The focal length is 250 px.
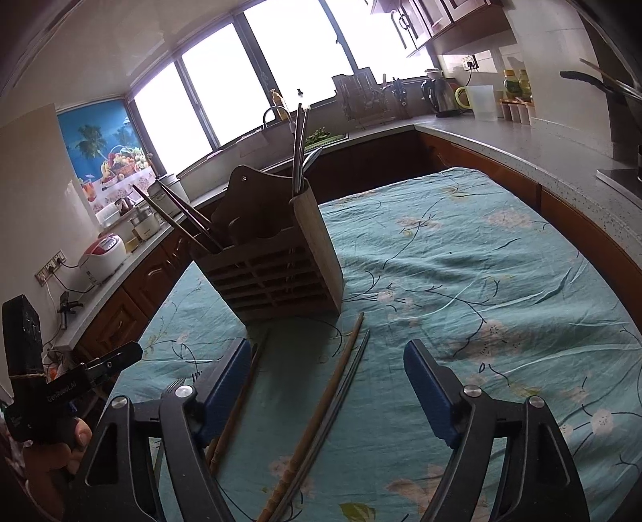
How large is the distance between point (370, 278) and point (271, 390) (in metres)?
0.165

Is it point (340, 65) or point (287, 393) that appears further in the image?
point (340, 65)

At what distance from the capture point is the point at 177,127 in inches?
57.98

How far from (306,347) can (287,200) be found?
14.9 cm

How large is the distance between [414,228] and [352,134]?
1072 millimetres

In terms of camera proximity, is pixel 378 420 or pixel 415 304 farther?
pixel 415 304

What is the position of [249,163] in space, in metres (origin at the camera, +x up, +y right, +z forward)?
(0.782, -0.533, 1.552)

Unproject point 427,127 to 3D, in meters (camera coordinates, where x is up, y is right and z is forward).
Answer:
(0.572, 0.394, 0.772)

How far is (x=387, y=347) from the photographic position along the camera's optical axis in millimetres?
204

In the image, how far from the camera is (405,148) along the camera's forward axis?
98.8cm

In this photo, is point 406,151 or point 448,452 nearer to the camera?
point 448,452

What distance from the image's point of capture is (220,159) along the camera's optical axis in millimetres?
1550

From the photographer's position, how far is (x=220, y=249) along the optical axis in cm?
25.7

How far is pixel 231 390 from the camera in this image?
0.083m

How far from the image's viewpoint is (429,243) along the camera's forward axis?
294 mm

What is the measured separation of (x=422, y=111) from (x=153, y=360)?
5.498 ft

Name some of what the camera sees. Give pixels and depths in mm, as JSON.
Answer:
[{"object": "wooden chopstick", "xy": [321, 406], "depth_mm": 180}]

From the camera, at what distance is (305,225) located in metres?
0.212
